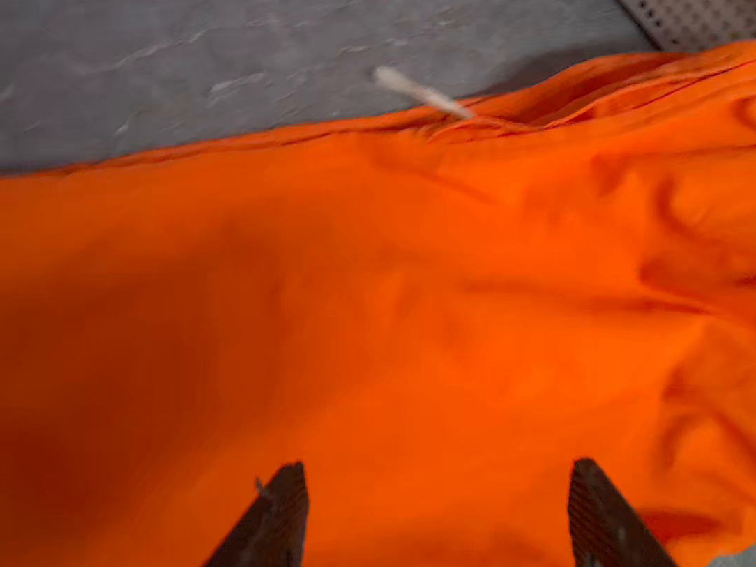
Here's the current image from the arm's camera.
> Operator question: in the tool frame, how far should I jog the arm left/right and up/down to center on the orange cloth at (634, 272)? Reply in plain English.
Shift 114 mm right and 56 mm down.
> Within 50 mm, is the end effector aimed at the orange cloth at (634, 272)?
no
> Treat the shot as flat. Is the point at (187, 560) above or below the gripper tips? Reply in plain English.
The point at (187, 560) appears below the gripper tips in the shot.
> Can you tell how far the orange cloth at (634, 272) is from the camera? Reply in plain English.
265 mm, roughly.
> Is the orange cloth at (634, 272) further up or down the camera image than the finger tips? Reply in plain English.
In the camera image, the orange cloth at (634, 272) appears further up.
